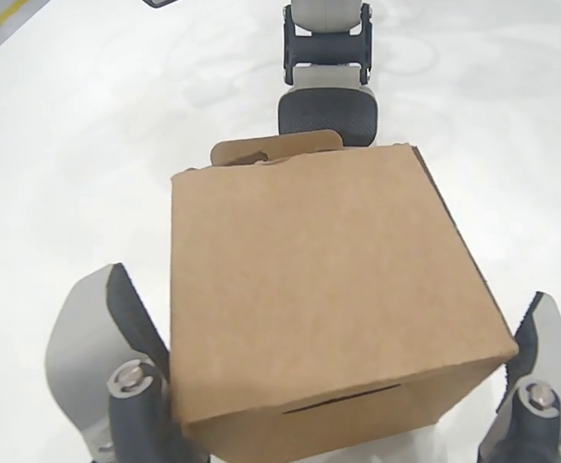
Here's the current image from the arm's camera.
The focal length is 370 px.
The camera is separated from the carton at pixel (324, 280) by 3.6 inches.
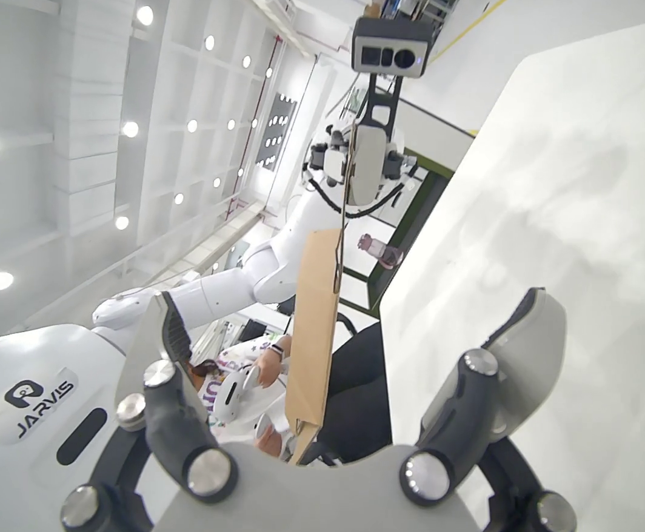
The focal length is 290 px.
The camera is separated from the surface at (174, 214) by 223.1 inches.
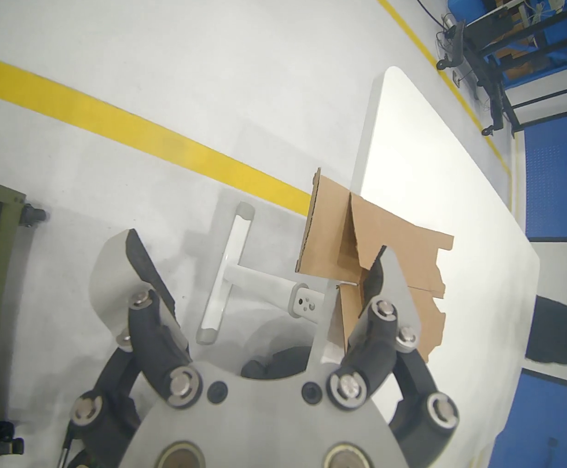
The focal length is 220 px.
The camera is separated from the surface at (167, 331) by 2.9 inches.
